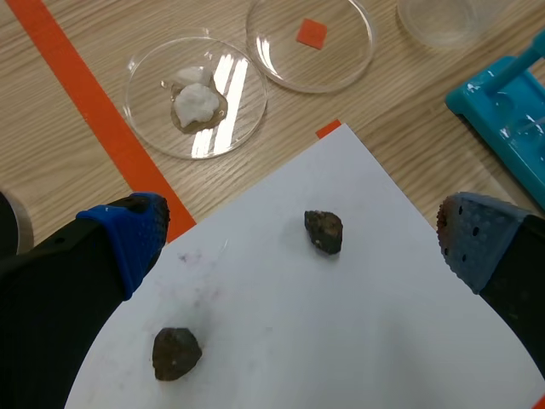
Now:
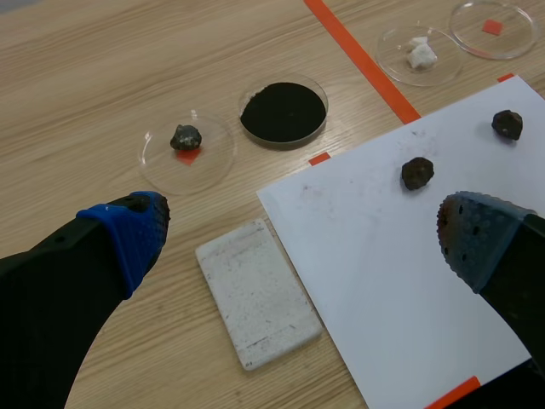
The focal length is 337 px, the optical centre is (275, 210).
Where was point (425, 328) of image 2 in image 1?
out of view
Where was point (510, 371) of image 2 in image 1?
out of view
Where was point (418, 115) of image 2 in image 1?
[191, 220]
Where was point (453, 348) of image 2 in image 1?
out of view
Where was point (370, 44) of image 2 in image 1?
[116, 80]
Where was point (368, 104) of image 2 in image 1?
hidden
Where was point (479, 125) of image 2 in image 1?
[287, 226]
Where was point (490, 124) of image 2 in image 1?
[303, 224]
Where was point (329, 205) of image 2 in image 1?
out of view
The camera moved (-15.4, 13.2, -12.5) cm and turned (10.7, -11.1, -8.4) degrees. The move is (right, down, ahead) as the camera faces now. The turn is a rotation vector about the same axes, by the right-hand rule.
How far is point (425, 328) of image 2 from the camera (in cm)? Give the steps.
In image 1: out of view, so can't triangulate
Depth: about 24.5 cm
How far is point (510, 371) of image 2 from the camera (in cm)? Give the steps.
In image 1: out of view, so can't triangulate
Depth: about 23.0 cm
